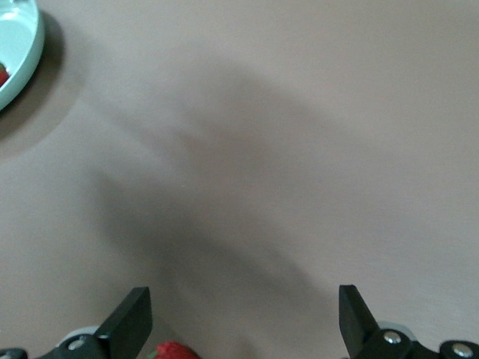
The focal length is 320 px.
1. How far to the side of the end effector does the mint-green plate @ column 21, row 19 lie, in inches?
left by 10.3
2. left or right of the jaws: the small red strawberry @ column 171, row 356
left
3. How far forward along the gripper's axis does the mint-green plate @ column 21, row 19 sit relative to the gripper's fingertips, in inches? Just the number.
8.7
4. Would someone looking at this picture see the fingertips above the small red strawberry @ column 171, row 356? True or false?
True
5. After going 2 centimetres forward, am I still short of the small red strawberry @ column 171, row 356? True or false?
True
